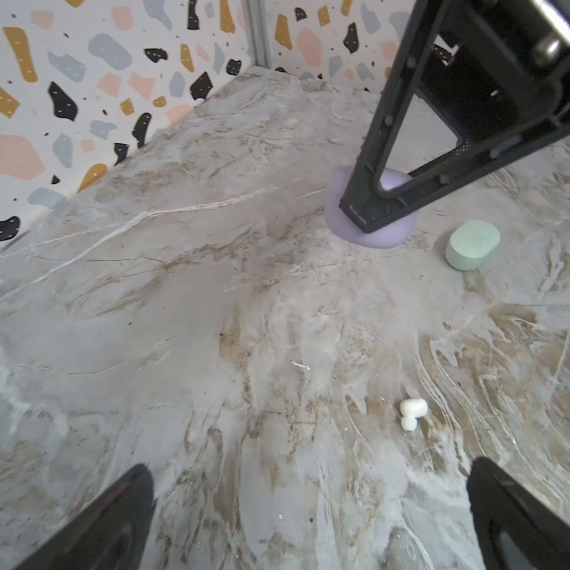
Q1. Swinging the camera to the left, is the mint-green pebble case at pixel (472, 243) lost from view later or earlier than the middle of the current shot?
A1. earlier

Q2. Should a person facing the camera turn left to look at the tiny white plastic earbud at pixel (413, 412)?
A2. yes

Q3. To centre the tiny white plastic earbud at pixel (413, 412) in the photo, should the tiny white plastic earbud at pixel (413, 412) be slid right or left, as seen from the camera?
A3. left

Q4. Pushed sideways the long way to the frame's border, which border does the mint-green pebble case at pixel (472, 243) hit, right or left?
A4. left

